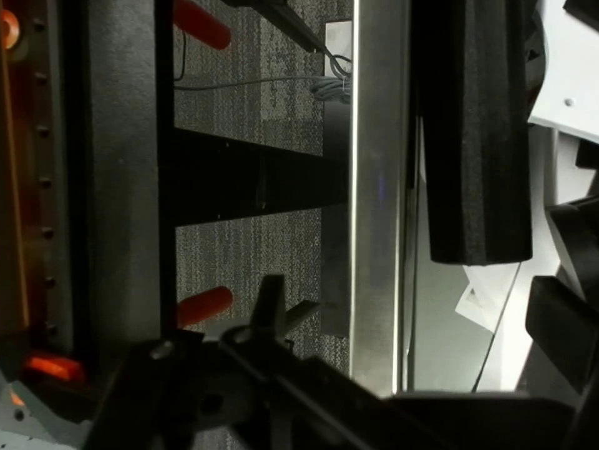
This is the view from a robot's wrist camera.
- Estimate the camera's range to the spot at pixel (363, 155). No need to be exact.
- 15 cm
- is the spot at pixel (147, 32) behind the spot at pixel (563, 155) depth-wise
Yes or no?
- yes
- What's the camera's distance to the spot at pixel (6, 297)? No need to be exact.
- 22 cm
